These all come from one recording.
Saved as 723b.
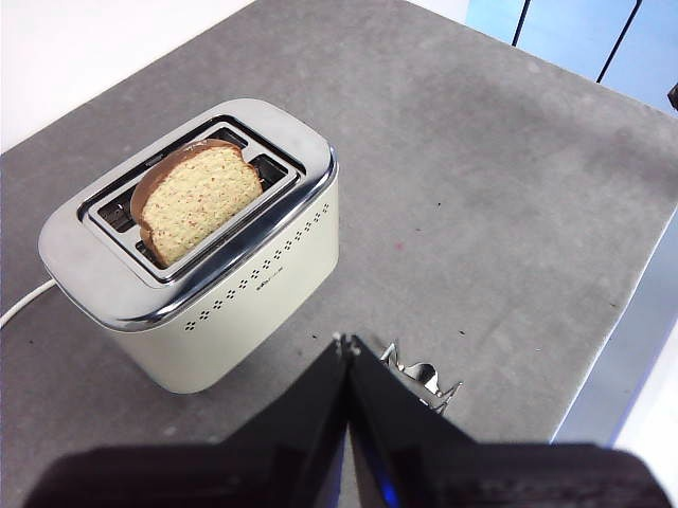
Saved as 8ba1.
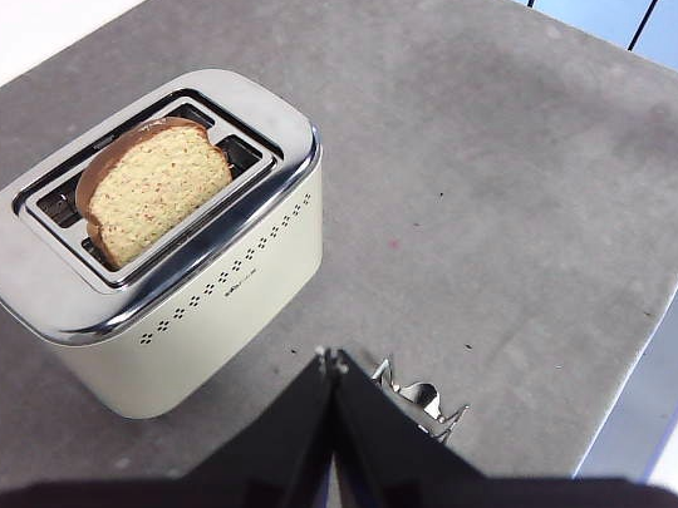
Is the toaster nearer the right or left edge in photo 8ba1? left
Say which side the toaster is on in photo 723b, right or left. left
